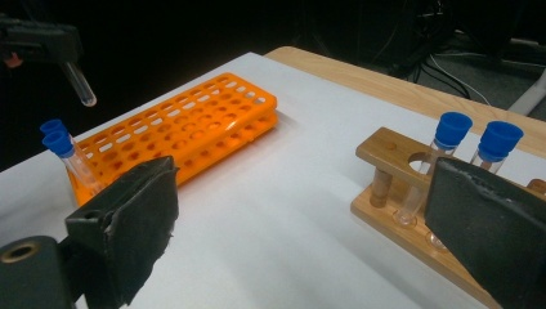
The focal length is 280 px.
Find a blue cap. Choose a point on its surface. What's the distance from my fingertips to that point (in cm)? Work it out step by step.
Where the fingertips would meet: pixel (294, 170), depth ~ 11.2 cm
Blue cap: pixel (502, 134), depth ~ 14.9 cm
Forward = object depth - fingertip depth = 14.9 - 11.2 = 3.7 cm
Right of the fingertips ~ 11.5 cm
Down from the fingertips ~ -1.7 cm
Total distance = sqrt(forward**2 + right**2 + down**2) = sqrt(3.7**2 + 11.5**2 + (-1.7)**2) = 12.2 cm
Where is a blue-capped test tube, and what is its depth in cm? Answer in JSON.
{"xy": [456, 122], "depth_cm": 16.1}
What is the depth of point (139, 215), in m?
0.068
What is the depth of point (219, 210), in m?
0.297
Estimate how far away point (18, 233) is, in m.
0.314
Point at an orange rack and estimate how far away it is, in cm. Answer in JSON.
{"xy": [213, 119], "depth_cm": 34.0}
